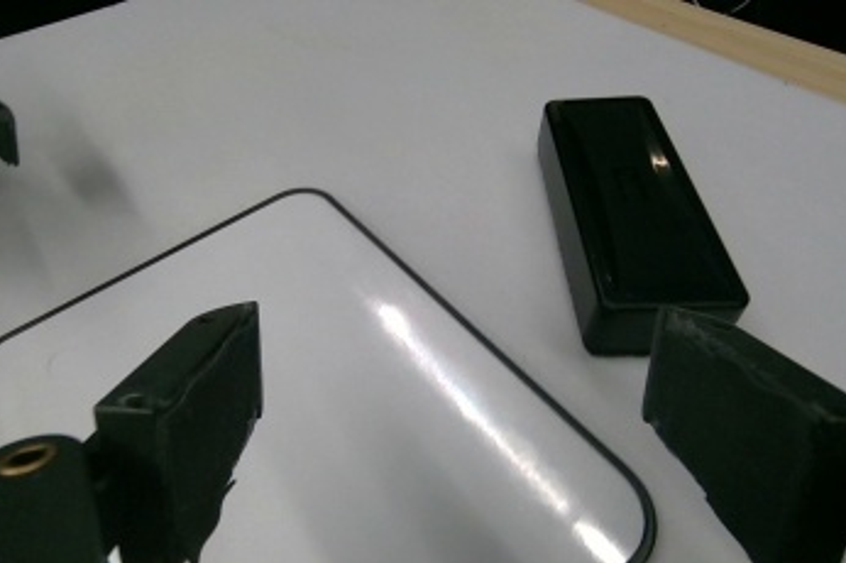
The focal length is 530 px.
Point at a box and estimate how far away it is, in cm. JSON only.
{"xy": [634, 221], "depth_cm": 19.4}
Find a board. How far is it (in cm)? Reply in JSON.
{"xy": [311, 368], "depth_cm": 19.2}
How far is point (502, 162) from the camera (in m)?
0.264
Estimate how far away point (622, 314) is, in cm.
17.5
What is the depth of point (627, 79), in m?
0.302
